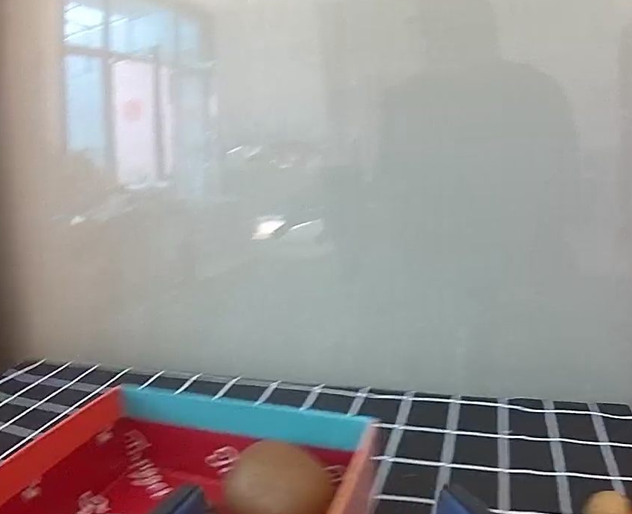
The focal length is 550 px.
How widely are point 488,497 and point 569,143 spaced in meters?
0.298

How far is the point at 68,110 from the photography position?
562 millimetres

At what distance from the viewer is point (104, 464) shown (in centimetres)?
31.2

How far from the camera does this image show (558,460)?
1.107 feet

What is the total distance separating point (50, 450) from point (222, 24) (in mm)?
407

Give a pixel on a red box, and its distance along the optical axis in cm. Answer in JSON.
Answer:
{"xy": [247, 413], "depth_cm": 31.1}

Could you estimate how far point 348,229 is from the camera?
0.497 m

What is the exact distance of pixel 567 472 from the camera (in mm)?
319

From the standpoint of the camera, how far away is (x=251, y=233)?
52.4 centimetres

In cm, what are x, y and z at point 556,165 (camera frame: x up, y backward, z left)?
(8.4, -43.7, -20.2)

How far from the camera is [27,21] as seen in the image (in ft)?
1.841

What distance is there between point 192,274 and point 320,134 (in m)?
0.189

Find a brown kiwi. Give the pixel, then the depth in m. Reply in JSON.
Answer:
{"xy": [280, 492], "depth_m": 0.254}

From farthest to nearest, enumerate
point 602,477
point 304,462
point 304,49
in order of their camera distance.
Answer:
1. point 304,49
2. point 602,477
3. point 304,462

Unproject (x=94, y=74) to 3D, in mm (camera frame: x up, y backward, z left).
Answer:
(206, -547, 236)

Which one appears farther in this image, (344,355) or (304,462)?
(344,355)

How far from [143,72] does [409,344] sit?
378 millimetres

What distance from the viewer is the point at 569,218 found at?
440 mm

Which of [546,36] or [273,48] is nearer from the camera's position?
[546,36]
